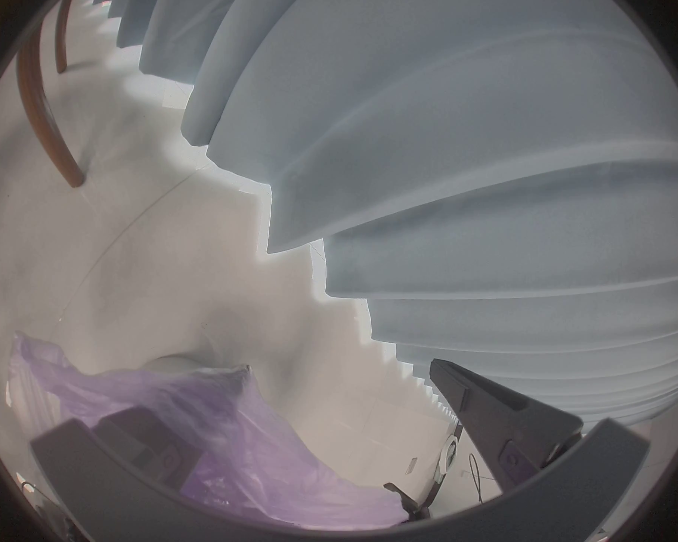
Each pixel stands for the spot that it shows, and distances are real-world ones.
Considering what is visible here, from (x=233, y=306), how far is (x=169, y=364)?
0.14 meters

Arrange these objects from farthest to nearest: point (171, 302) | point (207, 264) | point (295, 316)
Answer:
point (295, 316)
point (207, 264)
point (171, 302)

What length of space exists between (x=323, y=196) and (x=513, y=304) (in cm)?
39.0

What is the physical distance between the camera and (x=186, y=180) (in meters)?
0.26

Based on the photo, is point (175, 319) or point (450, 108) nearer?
point (450, 108)

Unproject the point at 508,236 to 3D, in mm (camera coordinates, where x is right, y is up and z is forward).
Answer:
(220, 45, 200)

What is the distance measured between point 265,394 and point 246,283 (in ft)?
0.74

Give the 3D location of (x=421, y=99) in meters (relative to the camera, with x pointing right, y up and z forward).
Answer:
(0.083, 0.170, 0.144)

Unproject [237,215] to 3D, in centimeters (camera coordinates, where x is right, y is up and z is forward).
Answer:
(-18.9, 10.4, 32.7)

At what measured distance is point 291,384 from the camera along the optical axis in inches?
14.92

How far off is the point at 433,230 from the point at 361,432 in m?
0.64

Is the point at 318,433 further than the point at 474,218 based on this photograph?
Yes

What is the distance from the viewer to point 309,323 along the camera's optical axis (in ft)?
1.41

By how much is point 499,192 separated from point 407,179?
0.16 metres

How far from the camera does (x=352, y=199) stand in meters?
0.20

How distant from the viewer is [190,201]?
0.872ft

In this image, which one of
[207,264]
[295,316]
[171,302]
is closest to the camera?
[171,302]

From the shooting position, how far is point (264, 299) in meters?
0.36

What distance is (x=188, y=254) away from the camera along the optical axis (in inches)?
10.45

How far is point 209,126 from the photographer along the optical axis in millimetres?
201

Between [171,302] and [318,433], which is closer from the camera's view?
[171,302]

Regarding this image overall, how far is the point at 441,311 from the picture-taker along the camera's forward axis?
39.2 centimetres

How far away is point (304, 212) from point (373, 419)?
69.4cm
